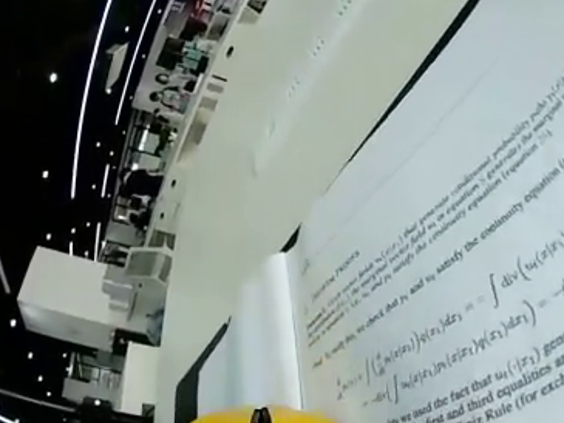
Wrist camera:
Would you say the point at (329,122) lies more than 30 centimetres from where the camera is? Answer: No
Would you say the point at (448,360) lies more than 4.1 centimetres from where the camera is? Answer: Yes
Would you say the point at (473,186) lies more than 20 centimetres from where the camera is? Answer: No
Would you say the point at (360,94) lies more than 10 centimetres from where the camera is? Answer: Yes
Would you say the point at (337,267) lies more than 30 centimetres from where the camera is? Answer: No
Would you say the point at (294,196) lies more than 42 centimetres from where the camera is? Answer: No
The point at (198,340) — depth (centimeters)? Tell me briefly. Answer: I'd estimate 31.1 centimetres.
